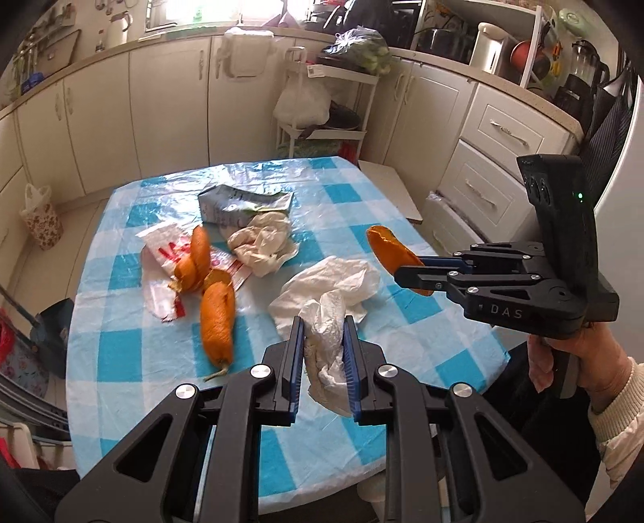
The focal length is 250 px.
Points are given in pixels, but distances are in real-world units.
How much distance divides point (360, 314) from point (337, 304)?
0.134 m

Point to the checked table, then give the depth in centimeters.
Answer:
(121, 354), 16.9 centimeters

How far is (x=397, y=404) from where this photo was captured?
62 mm

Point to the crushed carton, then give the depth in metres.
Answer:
(242, 205), 0.298 metres

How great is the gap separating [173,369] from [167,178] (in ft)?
1.141

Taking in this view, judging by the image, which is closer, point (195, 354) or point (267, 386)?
point (267, 386)

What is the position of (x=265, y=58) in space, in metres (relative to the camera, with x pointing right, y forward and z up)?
(-0.214, 0.712, 0.796)

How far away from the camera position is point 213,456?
41 mm

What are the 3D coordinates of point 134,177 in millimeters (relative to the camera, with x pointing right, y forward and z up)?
(-929, 928, 420)

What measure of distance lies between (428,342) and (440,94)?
0.852 metres

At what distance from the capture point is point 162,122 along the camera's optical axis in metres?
0.813

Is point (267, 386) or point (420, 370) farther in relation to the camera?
point (420, 370)

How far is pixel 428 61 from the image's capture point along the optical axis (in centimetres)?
62.6

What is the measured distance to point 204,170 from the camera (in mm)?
406

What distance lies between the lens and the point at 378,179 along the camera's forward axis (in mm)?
864

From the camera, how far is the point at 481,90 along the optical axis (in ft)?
1.649

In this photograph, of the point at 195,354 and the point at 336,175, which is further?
the point at 336,175

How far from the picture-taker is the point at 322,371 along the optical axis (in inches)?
4.07

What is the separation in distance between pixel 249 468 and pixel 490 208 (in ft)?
2.681
